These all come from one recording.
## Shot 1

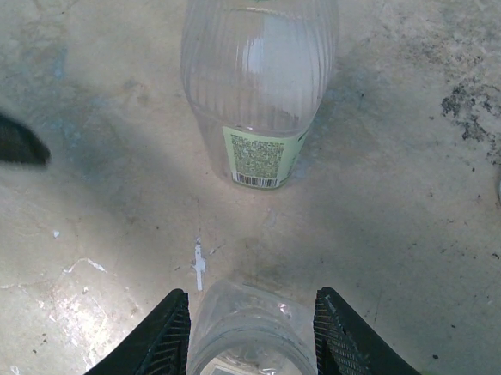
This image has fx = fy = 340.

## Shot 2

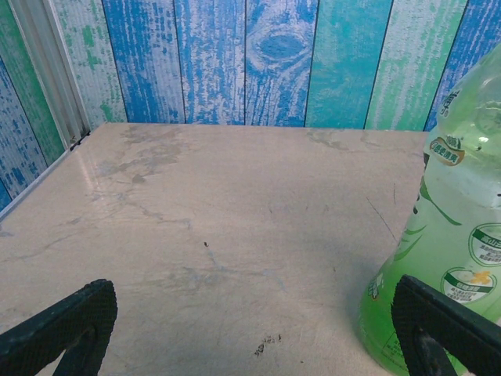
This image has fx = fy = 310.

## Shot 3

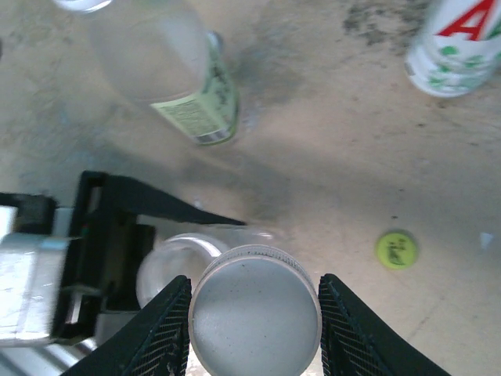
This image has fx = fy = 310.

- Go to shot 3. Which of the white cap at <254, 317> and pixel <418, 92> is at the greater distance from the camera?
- Pixel <418, 92>
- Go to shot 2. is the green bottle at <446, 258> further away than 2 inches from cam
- Yes
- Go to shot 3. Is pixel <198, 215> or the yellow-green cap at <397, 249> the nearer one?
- Pixel <198, 215>
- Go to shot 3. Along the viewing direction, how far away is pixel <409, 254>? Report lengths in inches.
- 9.6 inches
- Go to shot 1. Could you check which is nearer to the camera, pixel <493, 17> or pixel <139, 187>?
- Pixel <139, 187>
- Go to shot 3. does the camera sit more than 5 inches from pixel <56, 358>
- Yes
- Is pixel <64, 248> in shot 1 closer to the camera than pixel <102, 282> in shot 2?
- No
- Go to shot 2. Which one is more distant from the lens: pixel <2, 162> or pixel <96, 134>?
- Pixel <96, 134>
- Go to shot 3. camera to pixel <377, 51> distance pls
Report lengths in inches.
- 11.5 inches
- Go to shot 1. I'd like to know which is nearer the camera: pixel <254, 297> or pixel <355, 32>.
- Pixel <254, 297>
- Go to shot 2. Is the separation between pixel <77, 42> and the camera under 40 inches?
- Yes
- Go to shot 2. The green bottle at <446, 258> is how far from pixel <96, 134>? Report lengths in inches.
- 17.9 inches
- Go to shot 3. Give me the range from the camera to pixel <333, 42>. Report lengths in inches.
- 11.9 inches
